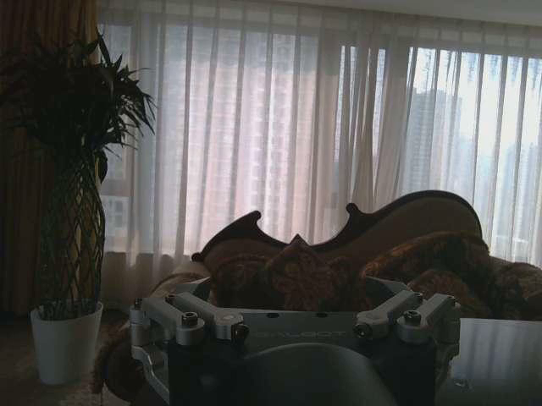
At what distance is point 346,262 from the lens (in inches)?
69.48

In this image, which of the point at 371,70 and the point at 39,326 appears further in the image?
the point at 371,70

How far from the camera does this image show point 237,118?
8.020 feet

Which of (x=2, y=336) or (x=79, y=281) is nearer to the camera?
(x=79, y=281)

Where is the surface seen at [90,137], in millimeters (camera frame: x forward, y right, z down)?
(1661, -918, -352)

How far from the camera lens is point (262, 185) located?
8.194ft

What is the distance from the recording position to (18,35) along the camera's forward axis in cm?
216.1

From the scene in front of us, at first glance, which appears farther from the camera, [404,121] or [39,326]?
[404,121]

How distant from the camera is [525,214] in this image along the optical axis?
8.738 ft

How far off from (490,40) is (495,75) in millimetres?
274

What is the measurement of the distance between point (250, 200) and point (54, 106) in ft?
4.432

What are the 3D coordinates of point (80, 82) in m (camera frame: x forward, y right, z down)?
(1.511, -0.879, -0.573)

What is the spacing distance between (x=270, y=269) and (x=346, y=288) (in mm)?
397

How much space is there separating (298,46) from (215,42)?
60.5 cm

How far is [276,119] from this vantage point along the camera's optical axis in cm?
246.9

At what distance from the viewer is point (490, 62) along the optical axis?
100.91 inches

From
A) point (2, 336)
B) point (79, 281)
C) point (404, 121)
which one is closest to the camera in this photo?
point (79, 281)

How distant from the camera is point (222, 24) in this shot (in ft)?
7.853

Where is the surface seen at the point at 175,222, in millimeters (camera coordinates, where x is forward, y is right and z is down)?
(2476, -722, 115)

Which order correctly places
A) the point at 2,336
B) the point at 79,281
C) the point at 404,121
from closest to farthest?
the point at 79,281, the point at 2,336, the point at 404,121

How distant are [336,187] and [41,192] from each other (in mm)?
2063

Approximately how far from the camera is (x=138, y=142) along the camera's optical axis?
2.423m

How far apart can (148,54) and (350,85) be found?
1.492m
